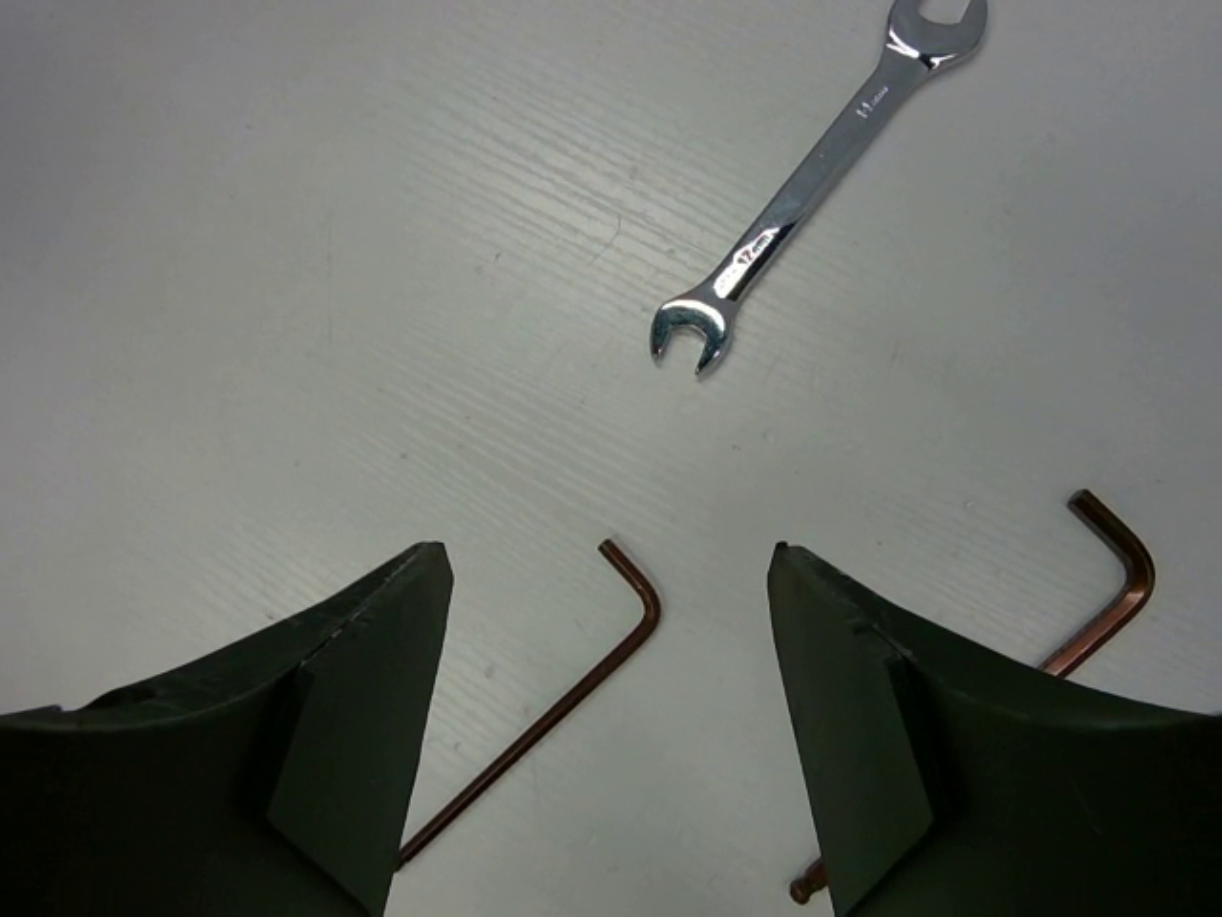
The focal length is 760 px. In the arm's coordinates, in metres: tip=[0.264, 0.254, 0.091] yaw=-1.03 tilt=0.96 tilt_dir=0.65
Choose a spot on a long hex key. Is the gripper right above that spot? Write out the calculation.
Long hex key: at (608, 549)
Where the gripper would land: (652, 547)
Gap right in the image ≈ -0.014 m
Gap up in the image ≈ 0.000 m
Image right, in the arm's axes = (cos(yaw), sin(yaw)) = (cos(-1.03), sin(-1.03)) = (0.515, -0.857)
Image up, in the arm's axes = (-sin(yaw), cos(yaw)) = (0.857, 0.515)
Move = gap right × image right + gap up × image up = -0.014 × (0.515, -0.857) + 0.000 × (0.857, 0.515) = (-0.007, 0.012) m
New position = tip + move = (0.264, 0.254) + (-0.007, 0.012) = (0.257, 0.266) m
Length of the move = √((-0.007)² + 0.012²) = 0.014 m
Lined up (within 0.02 m)? 0.014 < 0.02, so yes
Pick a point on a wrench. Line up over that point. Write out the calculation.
Wrench: at (923, 48)
Where the gripper would land: (652, 547)
Gap right in the image ≈ 0.087 m
Gap up in the image ≈ 0.154 m
Image right, in the arm's axes = (cos(yaw), sin(yaw)) = (cos(-1.03), sin(-1.03)) = (0.515, -0.857)
Image up, in the arm's axes = (-sin(yaw), cos(yaw)) = (0.857, 0.515)
Move = gap right × image right + gap up × image up = 0.087 × (0.515, -0.857) + 0.154 × (0.857, 0.515) = (0.177, 0.005) m
New position = tip + move = (0.264, 0.254) + (0.177, 0.005) = (0.441, 0.259) m
Length of the move = √(0.177² + 0.005²) = 0.177 m
Lined up before moving (within 0.02 m)? 0.177 ≥ 0.02, so no
